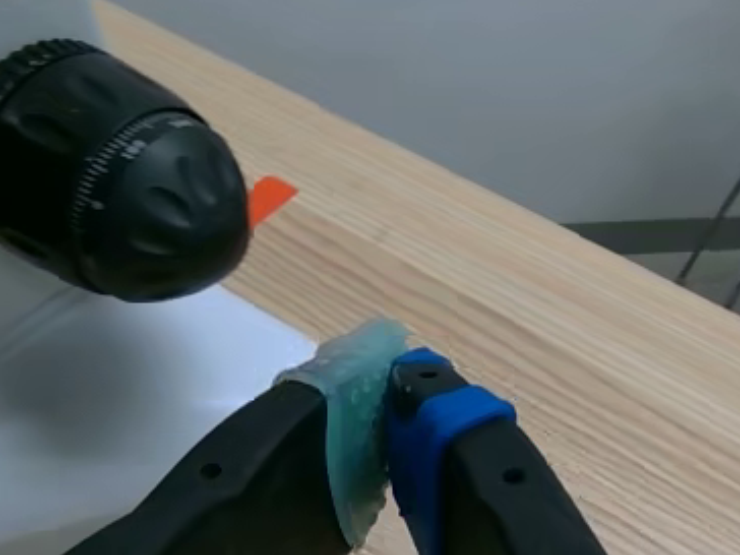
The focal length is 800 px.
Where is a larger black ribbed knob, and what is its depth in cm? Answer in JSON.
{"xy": [43, 155], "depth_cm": 17.3}
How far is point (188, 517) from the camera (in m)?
0.080
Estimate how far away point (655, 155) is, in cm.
128.0
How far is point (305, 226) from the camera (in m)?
0.377
